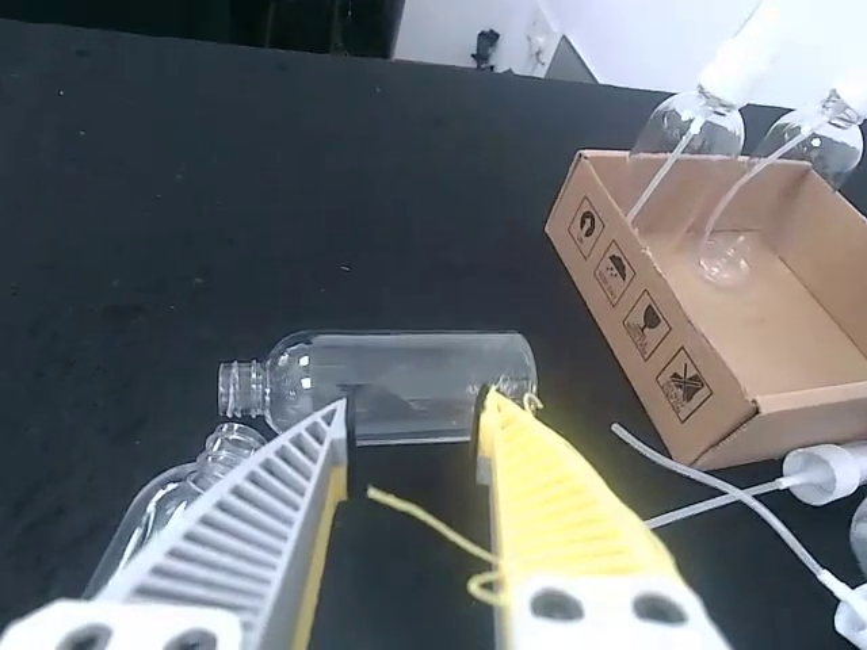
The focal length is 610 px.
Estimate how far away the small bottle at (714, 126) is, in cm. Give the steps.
Actual size ≈ 3.9 cm
Endpoints: (681, 93), (740, 152)
Apparent size = √((740 - 681)² + (152 - 93)²) = 83 px
Distance = focal length · actual size / apparent size = 610 · 3.9 / 83 = 28.7 cm
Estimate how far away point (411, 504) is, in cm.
22.8
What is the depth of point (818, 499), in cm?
26.4
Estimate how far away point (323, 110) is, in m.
0.385
